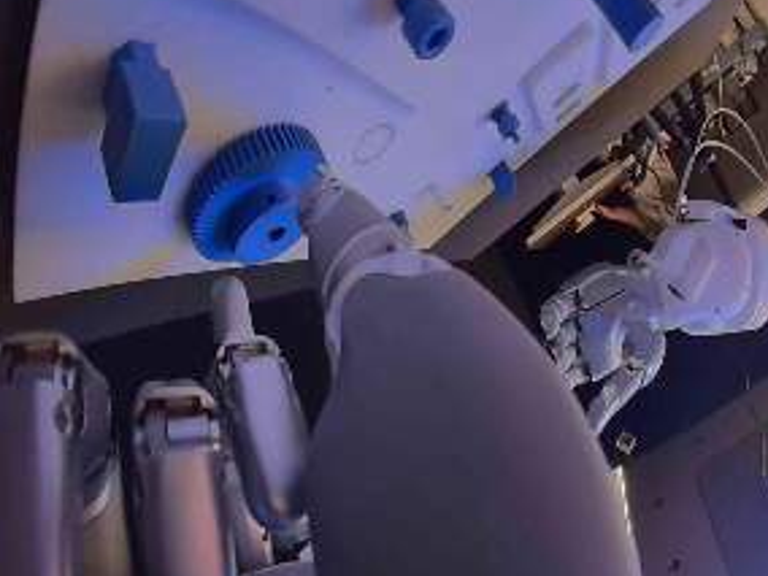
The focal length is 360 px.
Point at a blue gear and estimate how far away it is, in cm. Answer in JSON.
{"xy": [242, 204], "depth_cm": 12.8}
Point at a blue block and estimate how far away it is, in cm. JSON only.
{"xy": [141, 104], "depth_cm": 6.3}
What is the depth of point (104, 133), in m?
0.07
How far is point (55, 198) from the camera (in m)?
0.09
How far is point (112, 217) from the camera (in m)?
0.11
